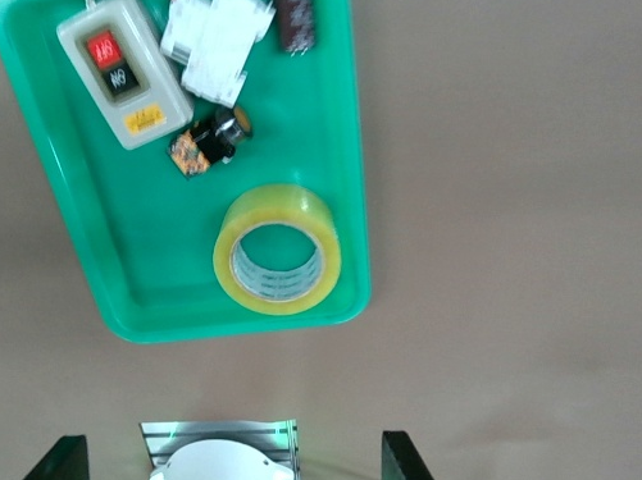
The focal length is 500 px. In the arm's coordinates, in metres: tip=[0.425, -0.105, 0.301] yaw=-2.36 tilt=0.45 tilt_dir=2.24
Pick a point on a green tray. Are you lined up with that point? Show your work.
Green tray: pixel (228, 330)
Where the gripper would land: (272, 148)
Offset right in the picture ≈ -0.045 m
Offset up in the picture ≈ -0.178 m
Picture right, in the arm's axes = (cos(yaw), sin(yaw)) = (cos(-2.36), sin(-2.36)) = (-0.710, -0.704)
Picture up, in the arm's axes = (-sin(yaw), cos(yaw)) = (0.704, -0.710)
Move = offset right × picture right + offset up × picture up = -0.045 × (-0.710, -0.704) + (-0.178) × (0.704, -0.710) = (-0.093, 0.158) m
Goal = tip + move = (0.425, -0.105) + (-0.093, 0.158) = (0.332, 0.053) m
Distance to move = √((-0.093)² + 0.158²) = 0.183 m
Lined up (within 0.02 m)? 0.183 ≥ 0.02, so no
